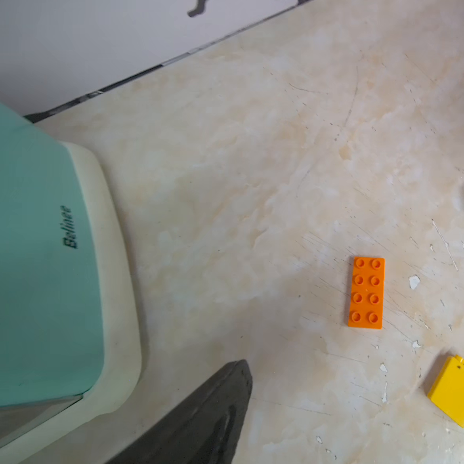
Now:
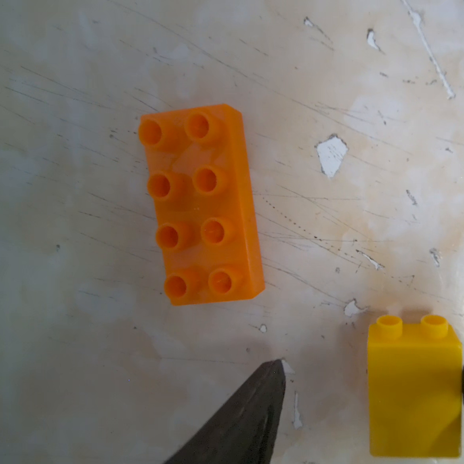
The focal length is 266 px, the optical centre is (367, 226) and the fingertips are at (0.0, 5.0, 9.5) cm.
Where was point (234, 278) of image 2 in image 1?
[378, 317]
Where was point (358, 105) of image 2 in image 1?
[425, 267]
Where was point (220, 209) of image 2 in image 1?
[378, 291]
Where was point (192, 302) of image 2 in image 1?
[357, 326]
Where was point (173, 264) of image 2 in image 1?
[356, 308]
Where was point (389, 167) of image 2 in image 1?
[434, 290]
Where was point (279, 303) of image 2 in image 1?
[385, 336]
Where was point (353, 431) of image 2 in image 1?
[410, 408]
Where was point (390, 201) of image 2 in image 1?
[434, 302]
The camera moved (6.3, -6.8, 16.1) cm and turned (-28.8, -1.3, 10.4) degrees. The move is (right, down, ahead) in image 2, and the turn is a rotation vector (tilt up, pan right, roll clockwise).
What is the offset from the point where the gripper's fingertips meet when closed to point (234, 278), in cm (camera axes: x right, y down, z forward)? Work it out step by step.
In image 1: (378, 317)
Lens distortion: small
Without the rotation = (378, 317) rotated by (28.8, 1.3, -10.4) degrees = (387, 176)
Parallax in x = 387 - 234 = 153 px
Pixels from centre = 387 - 367 = 20 px
Depth = (focal length · move right - pixels from centre · move ahead) / parallax = (266 · 6.3 - 20 · 16.1) / 153 = (1675.8 - 322) / 153 = 1353.8 / 153 = 8.8 cm
Right of the camera = (x - centre x) · depth / focal length = (234 - 367) · 8.8 / 266 = -4.4 cm
Down from the camera = (y - centre y) · depth / focal length = (278 - 226) · 8.8 / 266 = 1.7 cm
Offset = (right, down, depth) - fingertips = (-4.4, 1.7, 8.8) - (0.0, 5.0, 9.5) = (-4.4, -3.3, -0.7) cm
Between the fingers? no
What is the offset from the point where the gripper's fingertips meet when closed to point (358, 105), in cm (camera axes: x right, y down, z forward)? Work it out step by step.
In image 1: (425, 267)
Lens distortion: small
Without the rotation = (425, 267) rotated by (28.8, 1.3, -10.4) degrees = (429, 117)
Parallax in x = 429 - 358 = 71 px
Pixels from centre = 429 - 367 = 62 px
Depth = (focal length · move right - pixels from centre · move ahead) / parallax = (266 · 6.3 - 62 · 16.1) / 71 = (1675.8 - 998.2) / 71 = 677.6 / 71 = 9.5 cm
Right of the camera ≈ -0.3 cm
Down from the camera ≈ -4.1 cm
Offset = (right, down, depth) - fingertips = (-0.3, -4.1, 9.5) - (0.0, 5.0, 9.5) = (-0.3, -9.1, 0.0) cm
Between the fingers? no
